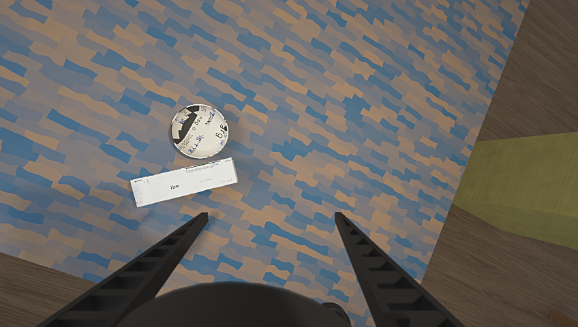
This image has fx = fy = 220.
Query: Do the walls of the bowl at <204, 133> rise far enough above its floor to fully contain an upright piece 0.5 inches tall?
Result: Yes.
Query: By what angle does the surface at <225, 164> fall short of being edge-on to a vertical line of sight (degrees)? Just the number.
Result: 90
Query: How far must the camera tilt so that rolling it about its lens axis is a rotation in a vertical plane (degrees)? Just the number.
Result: 78
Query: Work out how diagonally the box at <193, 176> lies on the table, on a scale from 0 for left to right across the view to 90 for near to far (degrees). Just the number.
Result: 13
